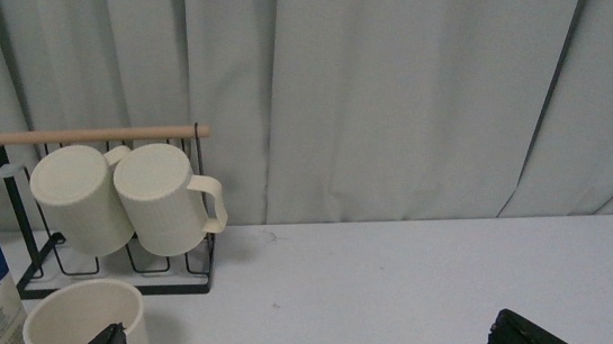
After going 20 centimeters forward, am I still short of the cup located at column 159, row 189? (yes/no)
yes
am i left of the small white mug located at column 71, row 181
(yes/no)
no
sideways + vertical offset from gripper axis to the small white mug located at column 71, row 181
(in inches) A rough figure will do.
left: 7 inches, down: 4 inches
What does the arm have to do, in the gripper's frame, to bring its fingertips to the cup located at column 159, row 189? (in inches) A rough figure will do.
left: 4 inches, down: 4 inches, forward: 12 inches
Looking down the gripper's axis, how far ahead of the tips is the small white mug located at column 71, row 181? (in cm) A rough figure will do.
31 centimeters
